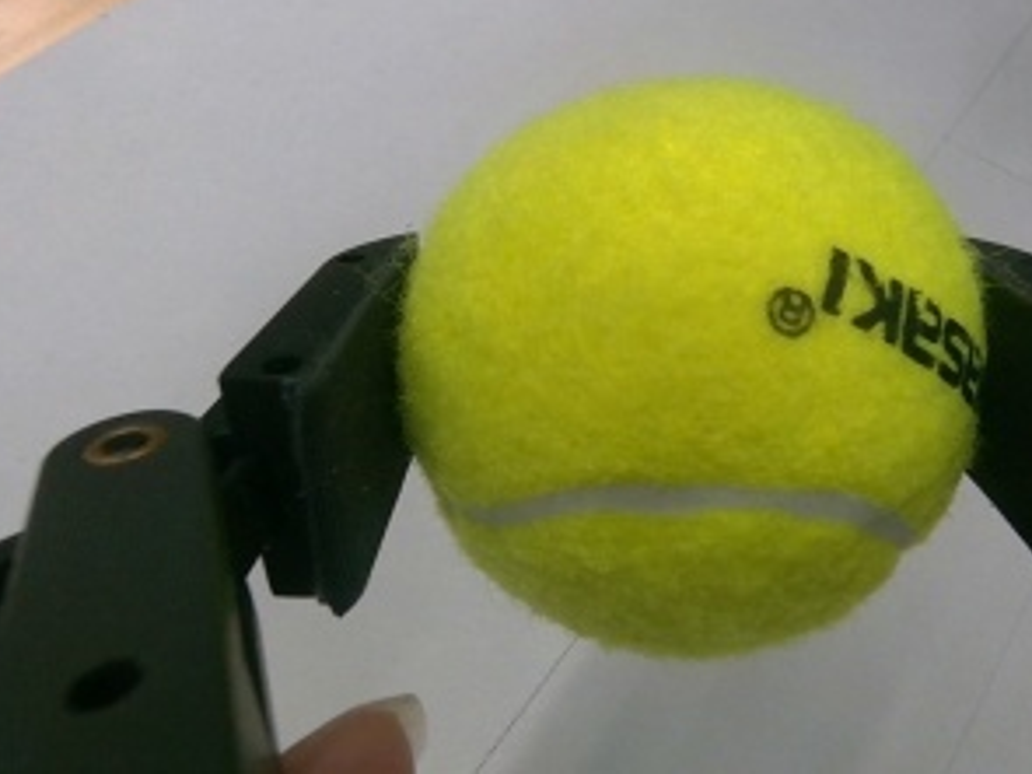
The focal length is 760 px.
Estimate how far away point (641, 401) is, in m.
0.08
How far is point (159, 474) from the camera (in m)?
0.07
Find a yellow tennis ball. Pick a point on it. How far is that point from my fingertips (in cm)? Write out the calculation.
Where the fingertips would meet: at (663, 321), depth ≈ 10.8 cm
Yellow tennis ball: at (694, 344), depth ≈ 7.5 cm
Ahead = object depth - fingertip depth = 7.5 - 10.8 = -3.3 cm
Right of the fingertips ≈ 0.2 cm
Down from the fingertips ≈ 0.4 cm
Straight-line distance = √(ahead² + right² + down²) = √((-3.3)² + 0.2² + 0.4²) = 3.3 cm
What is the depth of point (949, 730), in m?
0.19
